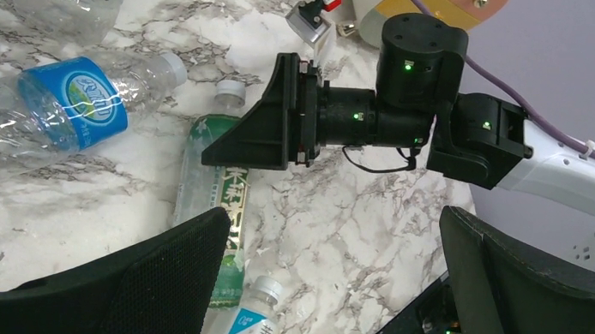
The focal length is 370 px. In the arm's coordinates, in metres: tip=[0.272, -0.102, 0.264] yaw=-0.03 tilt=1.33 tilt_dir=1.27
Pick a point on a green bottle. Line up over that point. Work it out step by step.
Green bottle: at (213, 186)
Where the gripper would land: (114, 257)
Gap right in the image: about 0.051 m
Gap up in the image: about 0.063 m
Image right, in the arm's axes = (cos(yaw), sin(yaw)) = (cos(-0.03), sin(-0.03)) = (1.000, -0.030)
Image up, in the arm's axes = (-sin(yaw), cos(yaw)) = (0.030, 1.000)
Move = gap right * image right + gap up * image up = 0.051 * (1.000, -0.030) + 0.063 * (0.030, 1.000) = (0.053, 0.061) m
Goal = tip + move = (0.272, -0.102) + (0.053, 0.061) = (0.325, -0.041) m
Length of the move = sqrt(0.053^2 + 0.061^2) = 0.081 m
Lined up already (within 0.02 m)? 0.081 >= 0.02, so no
